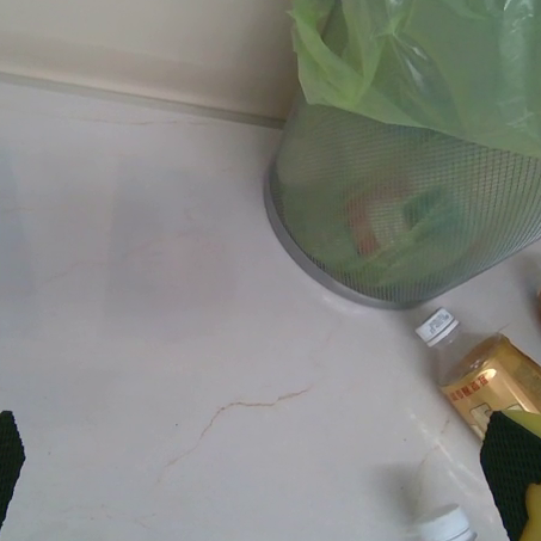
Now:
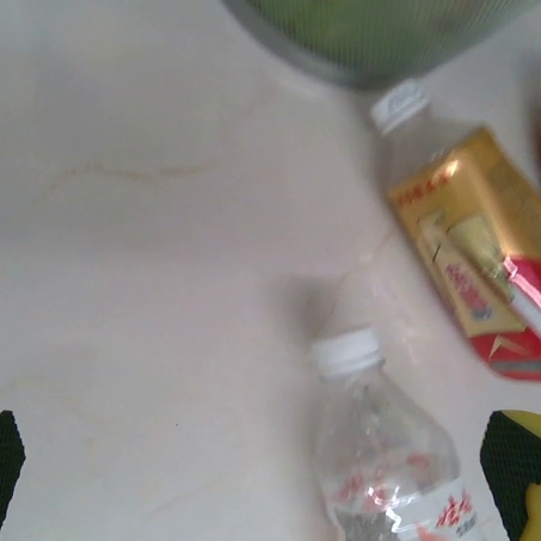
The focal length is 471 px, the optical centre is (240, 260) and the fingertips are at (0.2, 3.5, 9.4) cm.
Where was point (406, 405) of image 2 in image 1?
out of view
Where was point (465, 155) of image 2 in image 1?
[495, 363]
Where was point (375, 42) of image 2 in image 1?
[412, 286]
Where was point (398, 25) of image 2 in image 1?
[427, 277]
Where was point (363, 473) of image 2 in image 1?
out of view
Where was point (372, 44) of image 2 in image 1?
[410, 287]
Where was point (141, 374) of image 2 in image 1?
out of view
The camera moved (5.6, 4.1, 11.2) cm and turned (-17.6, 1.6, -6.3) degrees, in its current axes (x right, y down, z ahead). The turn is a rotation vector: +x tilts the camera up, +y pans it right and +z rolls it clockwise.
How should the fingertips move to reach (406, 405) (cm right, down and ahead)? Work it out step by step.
Match in image 1: out of view, so can't triangulate
Estimated depth: about 22.6 cm
Right of the camera = (x - centre x) * depth / focal length = (406 - 240) * 22.6 / 471 = 8.0 cm
Down from the camera = (y - centre y) * depth / focal length = (405 - 260) * 22.6 / 471 = 7.0 cm
Offset = (right, down, depth) - fingertips = (8.0, 7.0, 22.6) - (0.2, 3.5, 9.4) = (7.8, 3.5, 13.2) cm
Would the fingertips close on that exact spot? no
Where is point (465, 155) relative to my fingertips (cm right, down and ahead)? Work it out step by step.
Match in image 1: (495, 363)
Lens distortion: small
Corrected for the turn = (495, 363) rotated by (17.6, -1.6, 6.3) degrees = (467, 242)
Parallax in y = 242 - 155 = 87 px
Pixels from centre = 242 - 260 = -18 px
Depth = (focal length * move down - pixels from centre * move ahead) / parallax = (471 * 4.1 - (-18) * 11.2) / 87 = (1931.1 - (-201.6)) / 87 = 2132.7 / 87 = 24.5 cm
Right of the camera = (x - centre x) * depth / focal length = (465 - 240) * 24.5 / 471 = 11.7 cm
Down from the camera = (y - centre y) * depth / focal length = (155 - 260) * 24.5 / 471 = -5.5 cm
Offset = (right, down, depth) - fingertips = (11.7, -5.5, 24.5) - (0.2, 3.5, 9.4) = (11.5, -9.0, 15.1) cm
Would the fingertips close on that exact spot? no
